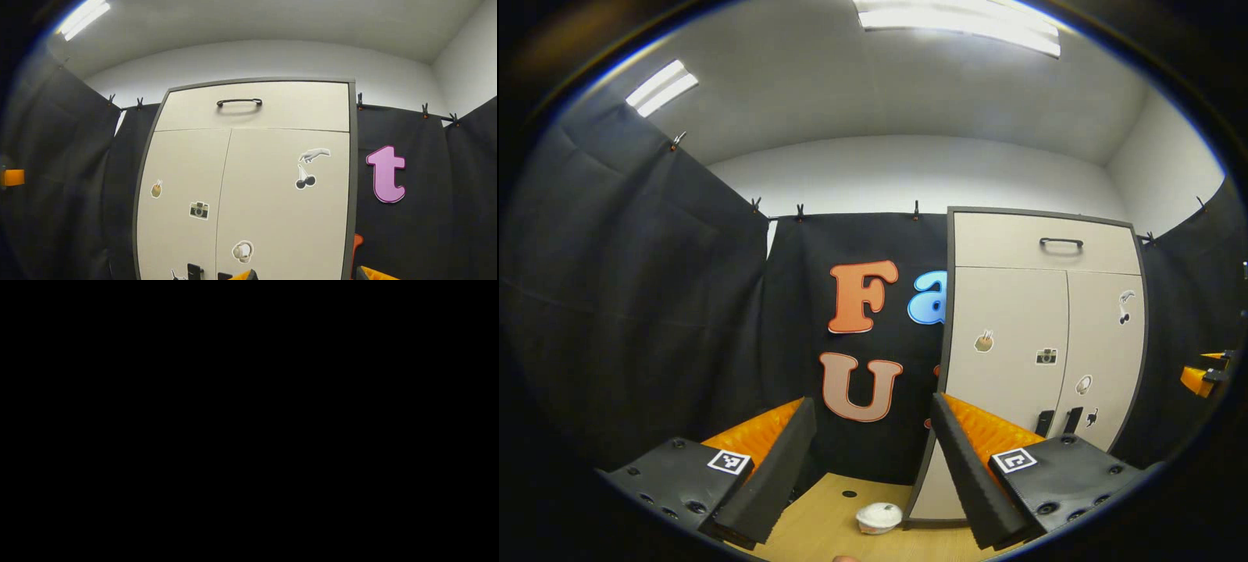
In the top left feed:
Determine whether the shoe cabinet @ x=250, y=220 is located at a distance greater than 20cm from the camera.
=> yes
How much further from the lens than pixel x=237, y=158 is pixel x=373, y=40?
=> ~104.9cm
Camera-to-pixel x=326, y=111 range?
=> ~43.8cm
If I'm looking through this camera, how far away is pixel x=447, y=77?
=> ~109.0cm
